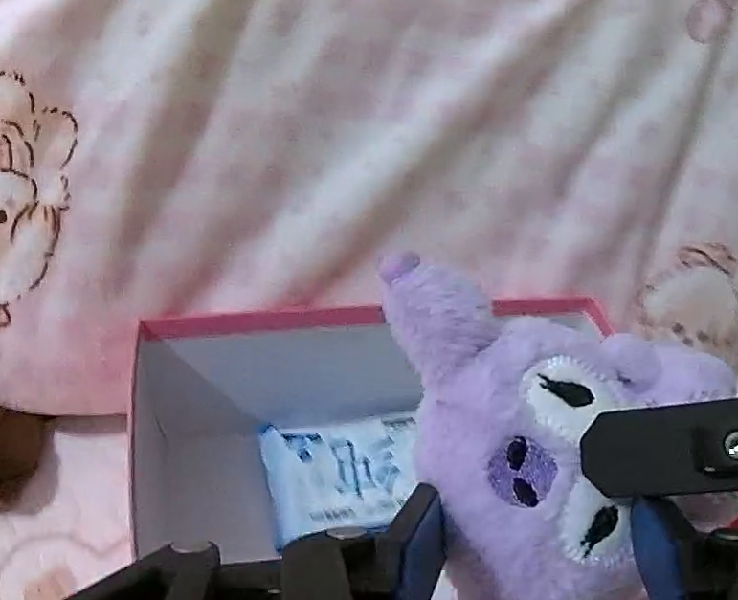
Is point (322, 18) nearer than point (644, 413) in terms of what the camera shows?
No

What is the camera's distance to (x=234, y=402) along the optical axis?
0.443 m

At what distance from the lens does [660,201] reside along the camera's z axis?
45.2 centimetres

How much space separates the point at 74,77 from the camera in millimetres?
340

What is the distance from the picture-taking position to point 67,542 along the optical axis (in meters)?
0.390

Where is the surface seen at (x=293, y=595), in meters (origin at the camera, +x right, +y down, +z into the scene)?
(-0.011, 0.037, 0.086)

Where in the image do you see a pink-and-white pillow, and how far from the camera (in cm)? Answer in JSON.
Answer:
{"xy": [337, 79], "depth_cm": 38.6}

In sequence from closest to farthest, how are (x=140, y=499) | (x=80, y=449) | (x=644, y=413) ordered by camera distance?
(x=644, y=413), (x=140, y=499), (x=80, y=449)

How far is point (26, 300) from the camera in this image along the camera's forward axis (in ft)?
1.206

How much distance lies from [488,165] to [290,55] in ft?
0.452

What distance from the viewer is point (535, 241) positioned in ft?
1.471

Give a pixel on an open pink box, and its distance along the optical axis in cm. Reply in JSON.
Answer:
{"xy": [260, 323], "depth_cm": 40.4}

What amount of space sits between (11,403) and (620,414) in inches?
15.08

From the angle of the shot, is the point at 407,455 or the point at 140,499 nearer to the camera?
the point at 140,499

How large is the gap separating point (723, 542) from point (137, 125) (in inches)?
13.31

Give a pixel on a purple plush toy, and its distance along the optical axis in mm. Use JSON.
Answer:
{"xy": [547, 472], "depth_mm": 140}

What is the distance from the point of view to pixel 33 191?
0.352 meters

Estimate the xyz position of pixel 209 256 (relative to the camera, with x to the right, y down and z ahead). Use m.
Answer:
(-0.093, -0.025, 0.404)

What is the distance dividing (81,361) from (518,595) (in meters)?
0.326

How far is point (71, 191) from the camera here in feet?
1.172
